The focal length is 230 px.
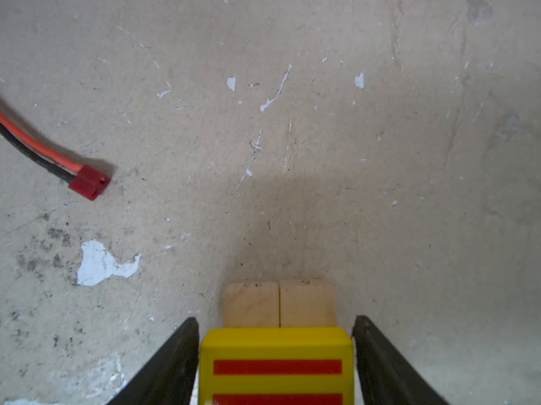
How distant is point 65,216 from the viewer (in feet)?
0.39

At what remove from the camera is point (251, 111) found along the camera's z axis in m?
0.12

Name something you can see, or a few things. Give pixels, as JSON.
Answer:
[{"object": "red-tipped cable", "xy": [90, 182]}]

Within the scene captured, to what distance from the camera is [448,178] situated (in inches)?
4.78

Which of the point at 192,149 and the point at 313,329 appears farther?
the point at 192,149

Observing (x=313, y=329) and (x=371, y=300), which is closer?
(x=313, y=329)

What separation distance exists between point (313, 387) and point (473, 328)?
9.3 cm

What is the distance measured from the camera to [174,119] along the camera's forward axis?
12.4cm

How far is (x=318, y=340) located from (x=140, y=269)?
0.09m

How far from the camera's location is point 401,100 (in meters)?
0.13

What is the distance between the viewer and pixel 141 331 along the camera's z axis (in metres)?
0.11

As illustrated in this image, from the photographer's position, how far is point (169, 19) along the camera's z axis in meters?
0.13

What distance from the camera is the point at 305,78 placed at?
4.99 inches

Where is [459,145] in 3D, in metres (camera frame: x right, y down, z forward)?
(0.104, -0.029, 0.123)

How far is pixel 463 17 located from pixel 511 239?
123mm

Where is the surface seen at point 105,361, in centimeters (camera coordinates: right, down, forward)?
(-7.9, 7.1, 11.1)

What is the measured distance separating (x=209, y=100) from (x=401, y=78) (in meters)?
0.11
